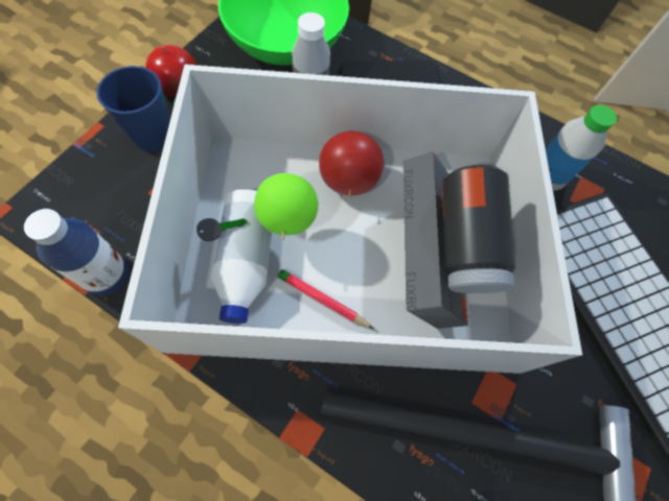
Prompt: Estimate the camera's range to the key at column 215, row 228. Don't use digits.
Response: Four hundred fifty-eight millimetres.

Prompt: When you look at this picture and think about how far things are from the camera, which would you say is nearer, the marker at column 322, row 297 or the bottle at column 76, row 252?
Response: The bottle.

Prompt: How far is the spot at pixel column 254, row 433 from the key at column 215, row 228? Don't use digits.
Response: Seven hundred seven millimetres.

Prompt: Compute the depth of the spot at pixel column 422, row 102 in camera coordinates. Don't use digits.
Response: Five hundred nine millimetres.

Prompt: Estimate how far from the lens the spot at pixel column 418, row 285 is. Don't use digits.
Response: Four hundred thirty-six millimetres.

Prompt: Give me the depth of the spot at pixel column 635, row 96. Don't use digits.
Response: One thousand four hundred thirty millimetres.

